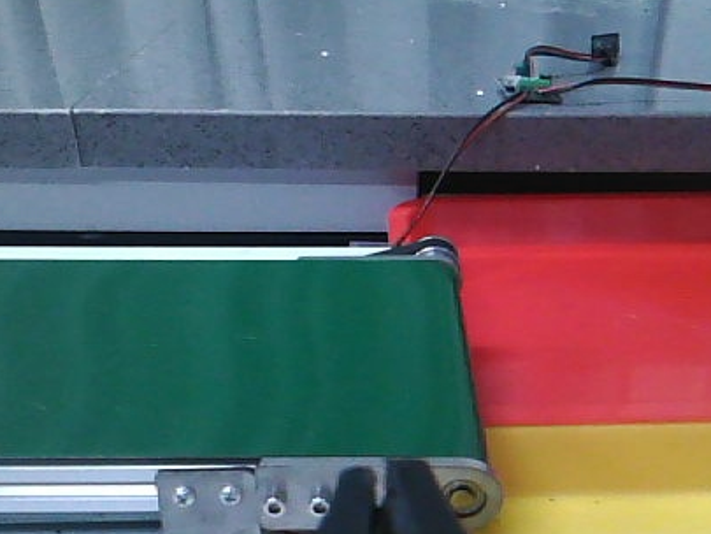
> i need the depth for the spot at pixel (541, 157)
About 55.2 cm from the camera.
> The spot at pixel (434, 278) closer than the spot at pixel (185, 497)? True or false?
False.
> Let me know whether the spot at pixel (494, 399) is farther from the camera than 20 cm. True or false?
True.
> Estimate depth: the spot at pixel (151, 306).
The depth is 38.0 cm.
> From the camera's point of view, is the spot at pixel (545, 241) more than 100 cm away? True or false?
False.
